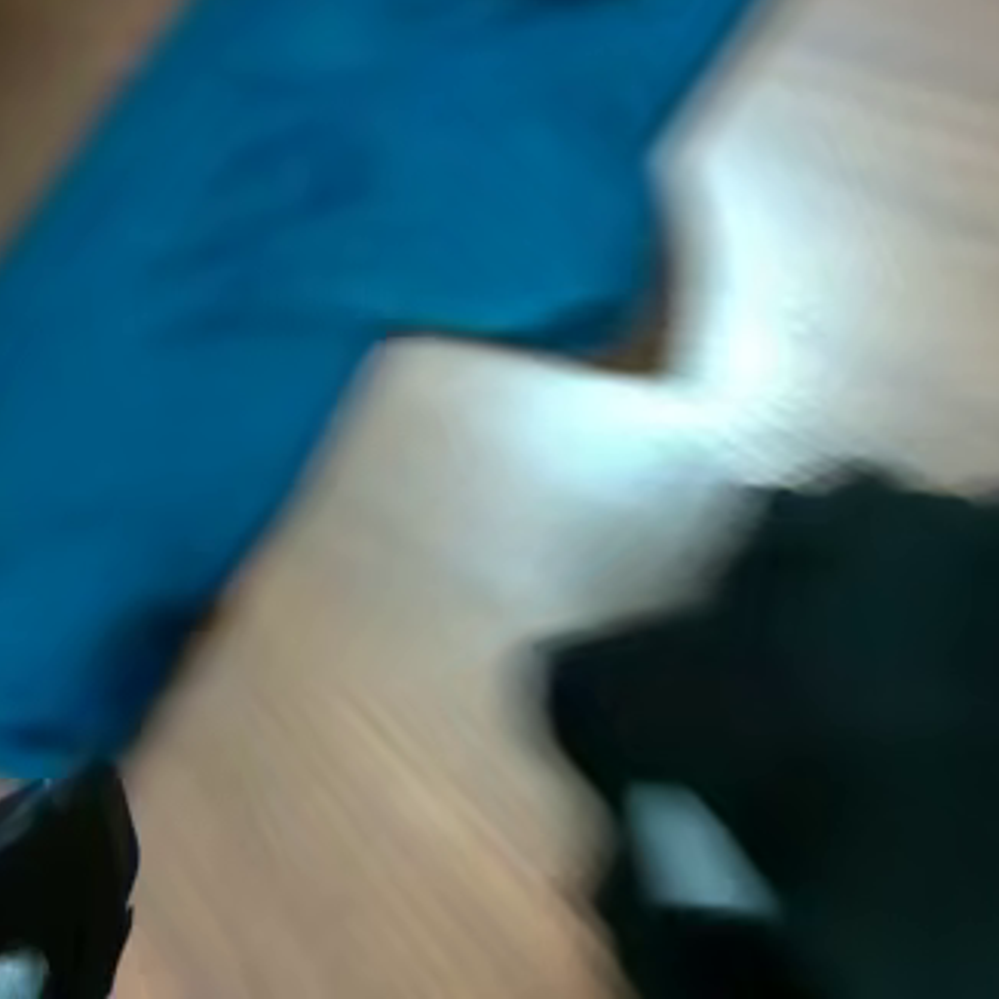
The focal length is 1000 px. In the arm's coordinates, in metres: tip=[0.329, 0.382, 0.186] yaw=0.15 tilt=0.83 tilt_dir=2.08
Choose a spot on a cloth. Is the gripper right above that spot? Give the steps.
Cloth: pixel (942, 648)
Going straight down, the gripper lands at: (873, 798)
Gap right in the picture ≈ 0.021 m
Gap up in the picture ≈ 0.038 m
Picture right, in the arm's axes = (cos(yaw), sin(yaw)) = (cos(0.15), sin(0.15)) = (0.989, 0.149)
Picture up, in the arm's axes = (-sin(yaw), cos(yaw)) = (-0.149, 0.989)
Move = gap right * picture right + gap up * picture up = 0.021 * (0.989, 0.149) + 0.038 * (-0.149, 0.989) = (0.015, 0.041) m
Target = tip + move = (0.329, 0.382) + (0.015, 0.041) = (0.344, 0.423) m
Distance to move = sqrt(0.015^2 + 0.041^2) = 0.044 m
Lined up (within 0.02 m)? 0.044 >= 0.02, so no
